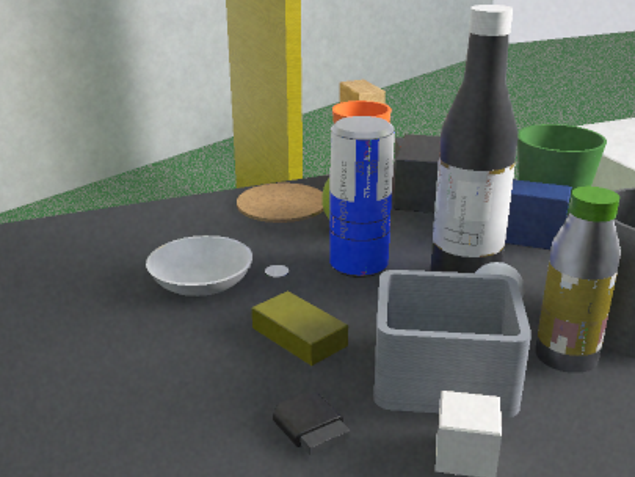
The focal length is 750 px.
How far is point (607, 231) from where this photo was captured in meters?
0.500

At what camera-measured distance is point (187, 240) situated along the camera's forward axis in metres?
0.682

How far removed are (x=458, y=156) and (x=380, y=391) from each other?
19.7 cm

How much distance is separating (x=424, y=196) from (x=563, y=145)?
0.153m

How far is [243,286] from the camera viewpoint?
0.652m

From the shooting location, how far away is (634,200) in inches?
23.23

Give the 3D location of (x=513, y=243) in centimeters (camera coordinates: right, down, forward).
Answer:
(18.8, 0.5, 72.2)

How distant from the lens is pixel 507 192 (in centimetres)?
60.0

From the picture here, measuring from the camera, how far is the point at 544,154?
0.715m

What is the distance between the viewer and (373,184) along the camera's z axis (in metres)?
0.623

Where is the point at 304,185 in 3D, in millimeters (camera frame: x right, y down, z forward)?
(-14, -59, 847)

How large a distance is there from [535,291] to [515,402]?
17.4 centimetres

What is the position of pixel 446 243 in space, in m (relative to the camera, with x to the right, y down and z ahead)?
(0.106, 0.005, 0.620)

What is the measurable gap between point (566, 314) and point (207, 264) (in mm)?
316

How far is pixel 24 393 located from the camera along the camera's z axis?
20.43 inches

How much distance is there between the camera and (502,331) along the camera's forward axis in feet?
1.811
